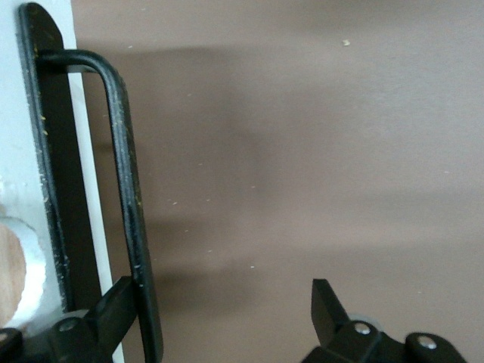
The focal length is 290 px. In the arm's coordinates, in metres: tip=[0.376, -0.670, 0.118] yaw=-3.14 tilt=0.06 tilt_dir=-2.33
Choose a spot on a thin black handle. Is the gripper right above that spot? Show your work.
Thin black handle: at (72, 60)
Spot straight below the gripper: (229, 241)
Gap right in the picture: about -0.069 m
Gap up in the picture: about 0.122 m
Picture right, in the arm's axes = (cos(yaw), sin(yaw)) = (cos(-3.14), sin(-3.14)) = (-1.000, -0.002)
Picture up, in the arm's axes = (-sin(yaw), cos(yaw)) = (0.002, -1.000)
Move = gap right * picture right + gap up * picture up = -0.069 * (-1.000, -0.002) + 0.122 * (0.002, -1.000) = (0.069, -0.122) m
Goal = tip + move = (0.376, -0.670) + (0.069, -0.122) = (0.445, -0.792) m
Length of the move = sqrt(0.069^2 + (-0.122)^2) = 0.140 m
Lined up (within 0.02 m)? 0.140 >= 0.02, so no
